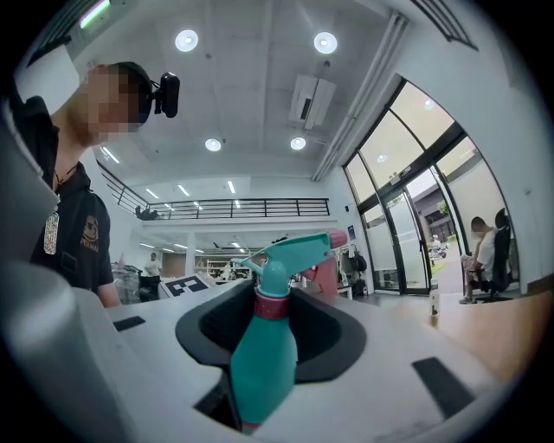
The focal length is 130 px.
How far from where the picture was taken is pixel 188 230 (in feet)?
12.567

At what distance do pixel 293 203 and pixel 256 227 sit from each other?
154.0 centimetres

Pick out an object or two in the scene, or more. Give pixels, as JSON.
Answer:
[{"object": "dark-red collar", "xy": [270, 305]}]

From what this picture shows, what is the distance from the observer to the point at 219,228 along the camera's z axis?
3.915m

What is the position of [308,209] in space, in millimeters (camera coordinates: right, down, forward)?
(1182, -354, 4436)

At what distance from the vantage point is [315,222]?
4170 mm

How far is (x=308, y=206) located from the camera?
4.474 meters

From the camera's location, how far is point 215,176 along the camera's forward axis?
4.212 meters

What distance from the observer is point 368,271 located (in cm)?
287.3

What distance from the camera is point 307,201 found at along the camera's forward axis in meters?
4.507

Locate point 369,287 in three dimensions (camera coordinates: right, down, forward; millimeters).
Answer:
(2442, 1749, 2715)

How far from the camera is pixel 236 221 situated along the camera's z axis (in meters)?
3.935

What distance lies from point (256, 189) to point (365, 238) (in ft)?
12.554
